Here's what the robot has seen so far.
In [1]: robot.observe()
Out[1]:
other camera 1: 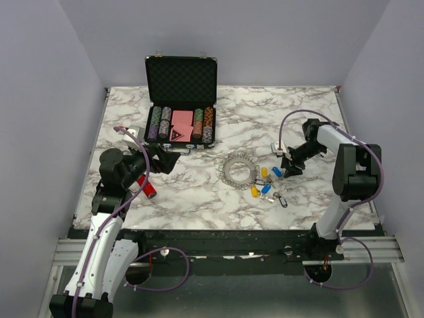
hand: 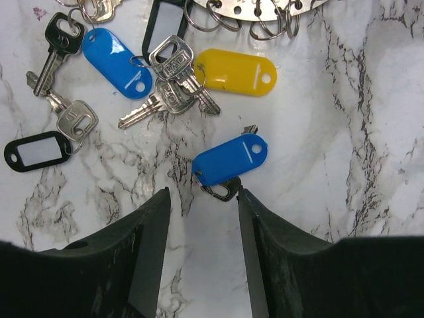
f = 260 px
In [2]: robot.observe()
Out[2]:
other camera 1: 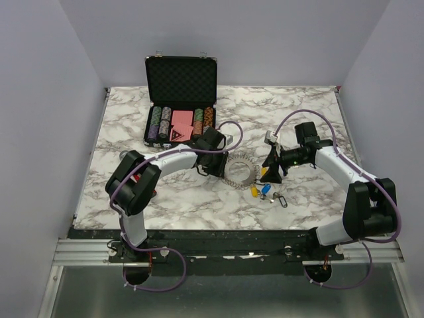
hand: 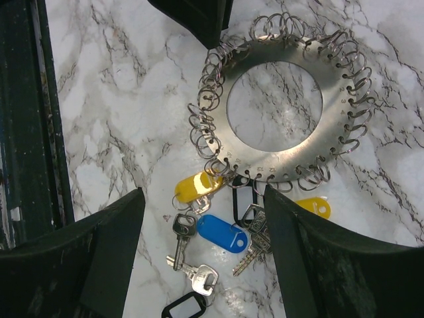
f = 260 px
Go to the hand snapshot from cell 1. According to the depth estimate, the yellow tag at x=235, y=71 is 15cm from the camera.
